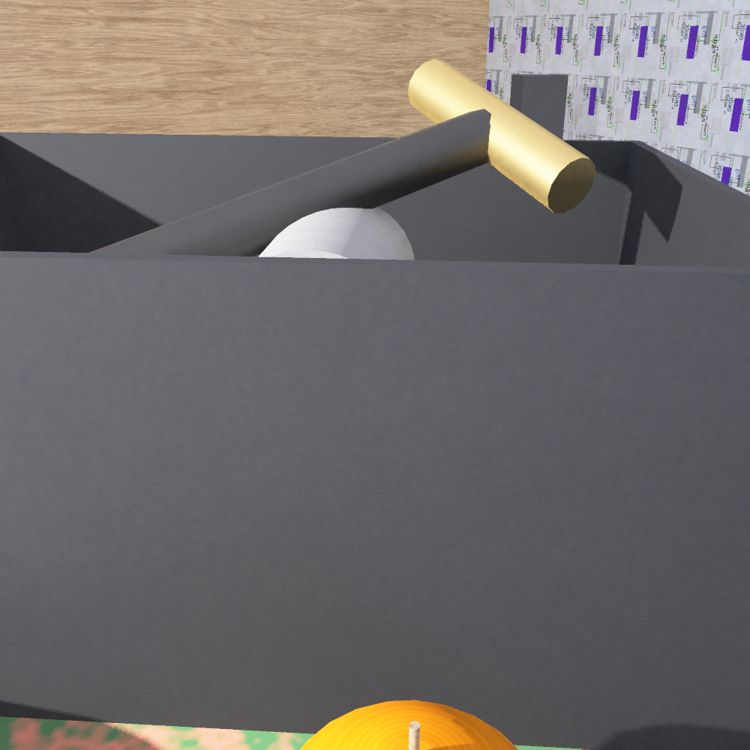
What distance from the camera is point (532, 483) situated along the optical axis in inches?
9.60

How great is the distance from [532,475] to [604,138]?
3890 mm

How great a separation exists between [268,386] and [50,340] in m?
0.064

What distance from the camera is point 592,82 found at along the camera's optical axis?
3813 millimetres

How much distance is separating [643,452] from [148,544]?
156mm

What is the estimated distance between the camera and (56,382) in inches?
9.50

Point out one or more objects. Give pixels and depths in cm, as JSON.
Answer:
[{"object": "hammer", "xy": [390, 172], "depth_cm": 35.6}]

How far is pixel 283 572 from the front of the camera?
26.2cm

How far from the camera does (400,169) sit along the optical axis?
0.358 m

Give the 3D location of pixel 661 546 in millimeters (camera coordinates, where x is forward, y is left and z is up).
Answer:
(249, -88, -52)

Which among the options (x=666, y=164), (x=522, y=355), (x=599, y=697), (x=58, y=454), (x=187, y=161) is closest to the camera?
(x=522, y=355)

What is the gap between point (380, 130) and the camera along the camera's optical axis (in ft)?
13.931

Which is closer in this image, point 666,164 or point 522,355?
point 522,355

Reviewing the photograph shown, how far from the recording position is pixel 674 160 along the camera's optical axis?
41.1 cm

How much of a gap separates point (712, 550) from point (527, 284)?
10.3cm

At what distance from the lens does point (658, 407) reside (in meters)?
0.232

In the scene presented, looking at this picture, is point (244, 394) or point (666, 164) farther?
point (666, 164)

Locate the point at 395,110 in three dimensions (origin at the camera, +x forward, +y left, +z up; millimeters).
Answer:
(4251, -107, 1376)
